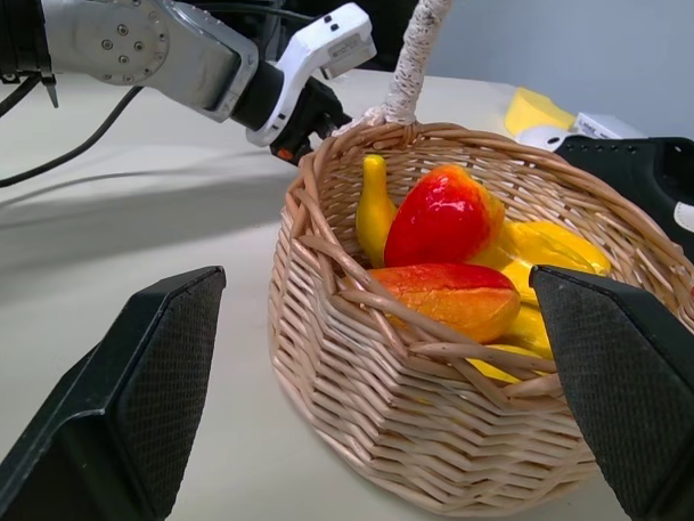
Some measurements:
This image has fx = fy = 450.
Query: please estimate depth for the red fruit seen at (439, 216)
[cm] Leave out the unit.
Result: 24.6
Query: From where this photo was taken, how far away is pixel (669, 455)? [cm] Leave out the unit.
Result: 6.2
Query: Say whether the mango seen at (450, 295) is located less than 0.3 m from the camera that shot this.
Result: yes
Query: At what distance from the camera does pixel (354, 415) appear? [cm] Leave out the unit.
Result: 18.3
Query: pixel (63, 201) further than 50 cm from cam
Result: no
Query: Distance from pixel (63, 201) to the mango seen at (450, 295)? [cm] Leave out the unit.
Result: 27.4
